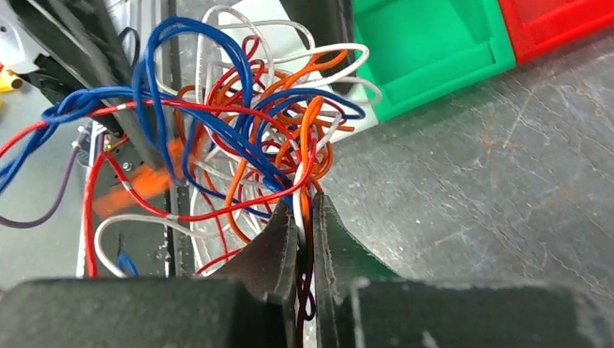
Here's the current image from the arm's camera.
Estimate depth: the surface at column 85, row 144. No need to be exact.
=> 23 in
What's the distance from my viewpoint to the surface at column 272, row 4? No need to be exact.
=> 17 in
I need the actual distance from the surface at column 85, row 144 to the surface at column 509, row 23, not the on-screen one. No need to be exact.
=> 22 in
